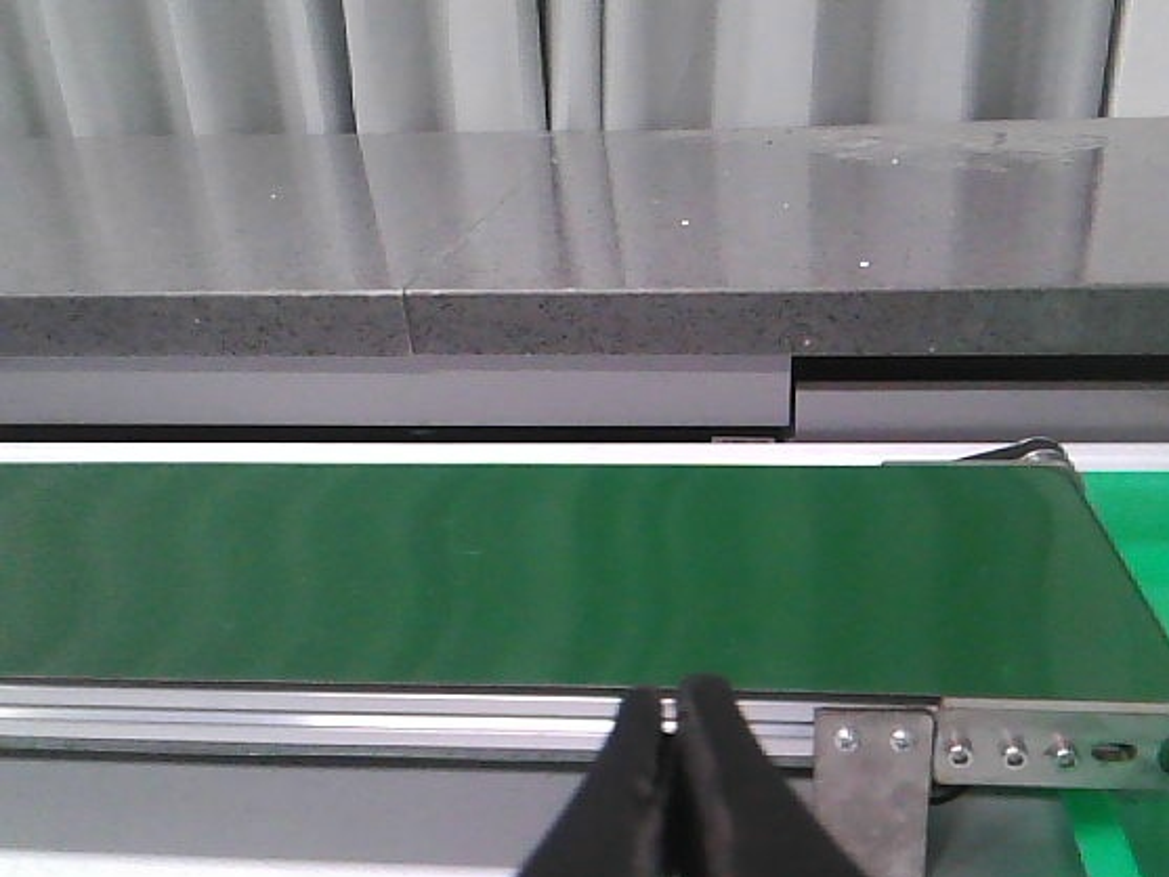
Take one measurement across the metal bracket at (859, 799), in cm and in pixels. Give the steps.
True span ≈ 3.3 cm
Edges: (815, 799), (928, 799)
Span in pixels = 928 - 815 = 113 px
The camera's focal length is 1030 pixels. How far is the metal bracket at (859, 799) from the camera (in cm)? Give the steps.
Distance from the camera = focal length * true span / span in pixels = 1030 * 3.3 / 113 = 30.1 cm
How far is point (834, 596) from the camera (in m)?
0.34
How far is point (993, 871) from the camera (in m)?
0.33
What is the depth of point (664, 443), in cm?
62.4
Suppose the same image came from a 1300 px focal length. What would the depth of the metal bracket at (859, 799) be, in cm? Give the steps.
Distance from the camera = focal length * true span / span in pixels = 1300 * 3.3 / 113 = 38.0 cm
